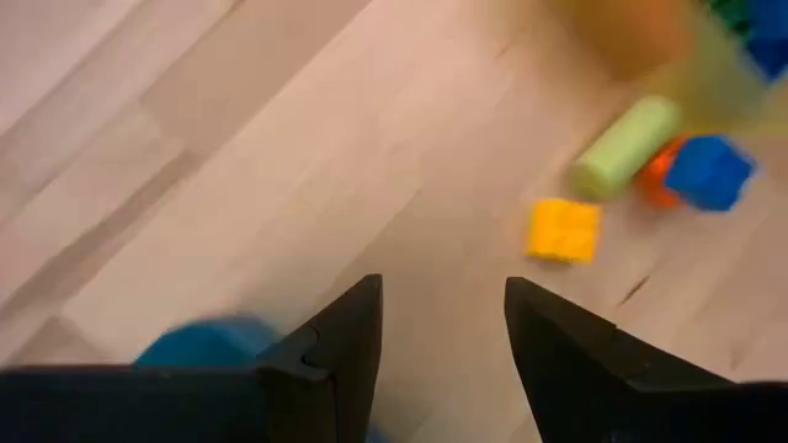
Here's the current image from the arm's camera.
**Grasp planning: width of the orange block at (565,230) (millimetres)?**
About 39 mm.

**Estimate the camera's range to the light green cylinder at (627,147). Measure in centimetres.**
About 22.0 cm.

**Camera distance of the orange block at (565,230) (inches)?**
About 8.7 in.

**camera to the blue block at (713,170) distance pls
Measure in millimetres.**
About 211 mm.

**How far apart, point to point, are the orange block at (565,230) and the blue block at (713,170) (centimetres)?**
About 8.3 cm.

